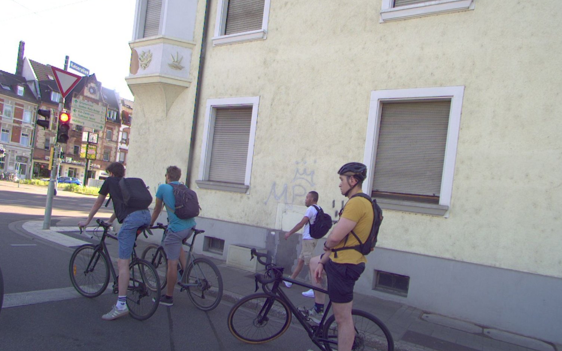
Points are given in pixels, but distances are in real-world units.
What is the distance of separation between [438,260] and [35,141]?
204 feet

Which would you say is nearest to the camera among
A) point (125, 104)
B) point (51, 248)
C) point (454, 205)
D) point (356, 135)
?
point (454, 205)

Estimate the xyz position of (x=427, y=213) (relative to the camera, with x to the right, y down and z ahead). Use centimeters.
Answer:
(244, 61, 620)

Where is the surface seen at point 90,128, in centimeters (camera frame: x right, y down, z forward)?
(-558, -132, 1078)

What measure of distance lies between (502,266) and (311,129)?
13.2 feet

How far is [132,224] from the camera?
4193mm

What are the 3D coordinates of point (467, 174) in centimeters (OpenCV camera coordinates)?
(300, -1, 608)

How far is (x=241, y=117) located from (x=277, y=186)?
192 cm

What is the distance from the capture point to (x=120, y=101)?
68.1m

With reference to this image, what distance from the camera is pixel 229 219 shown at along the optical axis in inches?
327

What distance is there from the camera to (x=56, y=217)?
13561 mm

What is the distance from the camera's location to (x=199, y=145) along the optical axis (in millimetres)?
9008

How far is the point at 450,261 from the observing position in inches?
235

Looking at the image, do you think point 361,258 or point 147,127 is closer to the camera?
point 361,258

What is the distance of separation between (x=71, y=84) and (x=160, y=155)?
132 inches

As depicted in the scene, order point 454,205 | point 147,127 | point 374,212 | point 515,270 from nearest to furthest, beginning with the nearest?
point 374,212, point 515,270, point 454,205, point 147,127

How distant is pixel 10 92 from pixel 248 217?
193 ft

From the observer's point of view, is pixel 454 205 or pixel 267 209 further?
pixel 267 209

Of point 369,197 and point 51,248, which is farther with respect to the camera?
point 51,248

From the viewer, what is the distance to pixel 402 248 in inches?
252

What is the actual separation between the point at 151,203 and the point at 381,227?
2.69 m

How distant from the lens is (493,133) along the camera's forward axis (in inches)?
235

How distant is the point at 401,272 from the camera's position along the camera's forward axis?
629 centimetres
